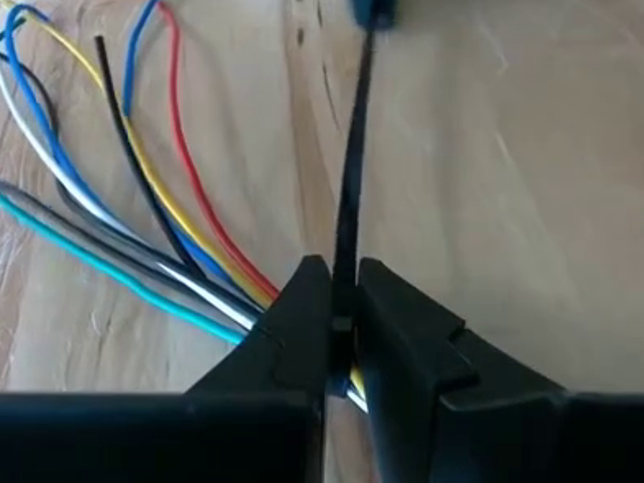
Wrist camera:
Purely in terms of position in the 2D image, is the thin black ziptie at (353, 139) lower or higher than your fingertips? higher
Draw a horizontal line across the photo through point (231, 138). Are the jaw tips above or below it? below
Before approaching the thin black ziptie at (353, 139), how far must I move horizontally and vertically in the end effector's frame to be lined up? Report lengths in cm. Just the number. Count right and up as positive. 0.7, 2.0
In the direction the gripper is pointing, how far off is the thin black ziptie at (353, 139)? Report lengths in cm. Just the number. 4.1
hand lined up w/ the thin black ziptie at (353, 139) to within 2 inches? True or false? true
